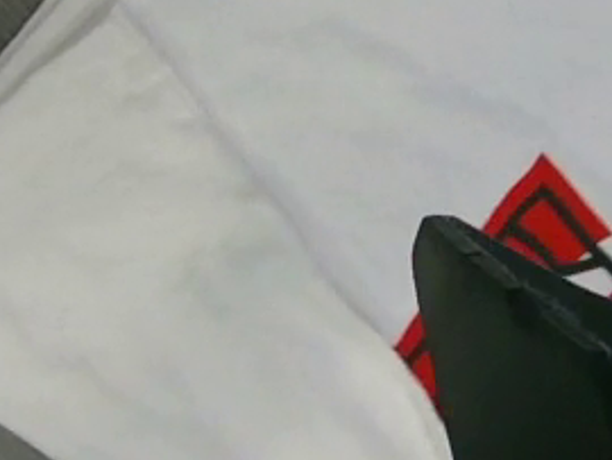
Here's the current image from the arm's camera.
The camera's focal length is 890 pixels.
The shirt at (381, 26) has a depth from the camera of 374 millimeters.
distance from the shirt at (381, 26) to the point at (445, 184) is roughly 81 millimeters
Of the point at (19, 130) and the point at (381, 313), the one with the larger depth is the point at (381, 313).
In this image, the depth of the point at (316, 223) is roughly 385 millimeters.
